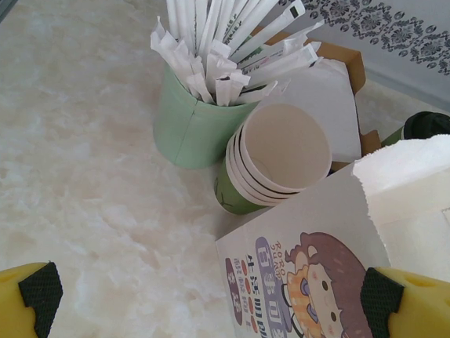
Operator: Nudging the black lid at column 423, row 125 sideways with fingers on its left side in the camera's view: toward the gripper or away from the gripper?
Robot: away from the gripper
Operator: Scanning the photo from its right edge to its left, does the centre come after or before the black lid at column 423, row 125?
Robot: after
